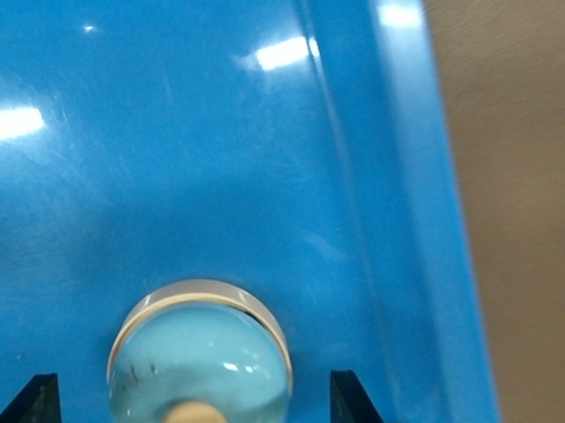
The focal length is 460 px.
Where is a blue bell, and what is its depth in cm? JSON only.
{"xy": [199, 382], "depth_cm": 13.6}
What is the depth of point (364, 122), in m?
0.139
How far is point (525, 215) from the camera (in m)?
0.163
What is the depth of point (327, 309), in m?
0.167
